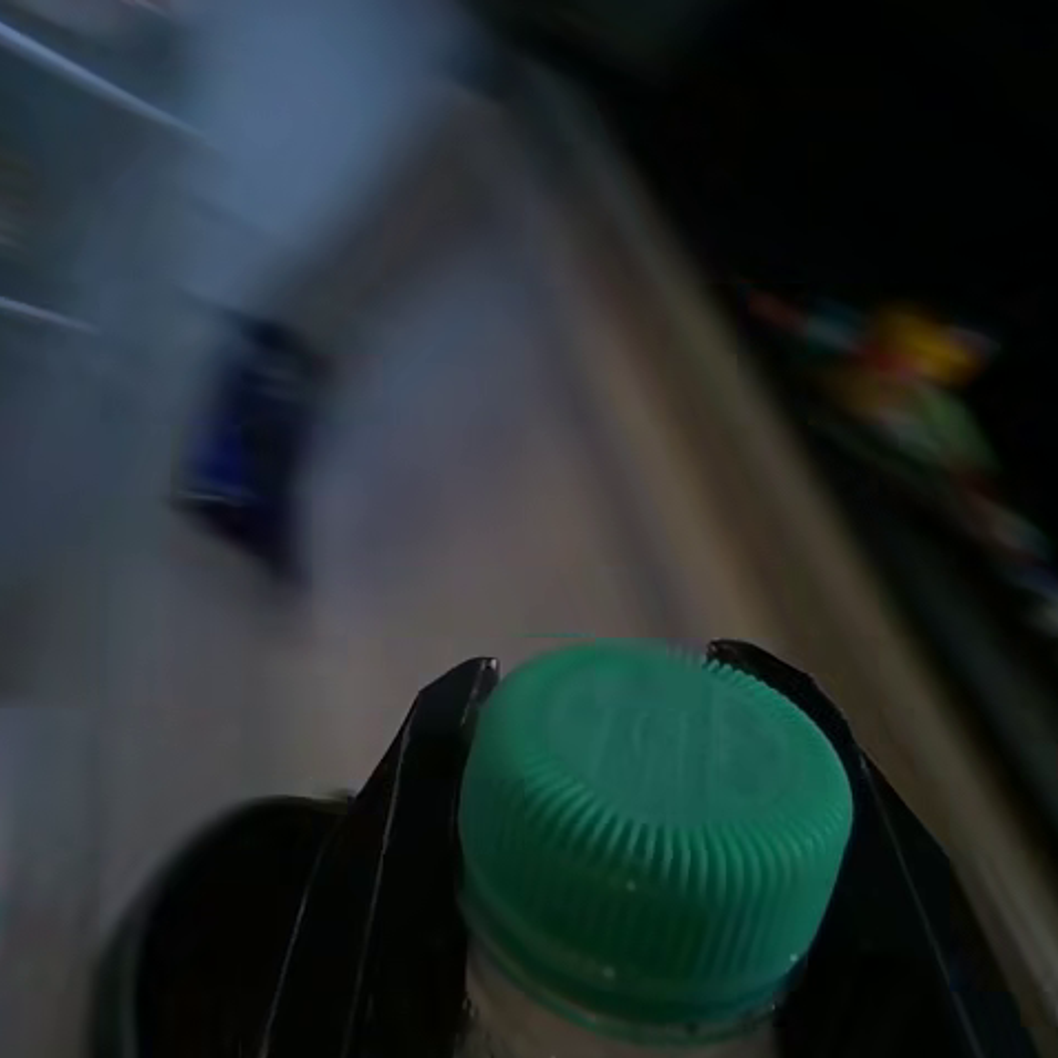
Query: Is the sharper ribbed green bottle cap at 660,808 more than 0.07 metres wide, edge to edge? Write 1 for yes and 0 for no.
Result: 0
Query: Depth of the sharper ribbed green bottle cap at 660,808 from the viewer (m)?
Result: around 0.062 metres
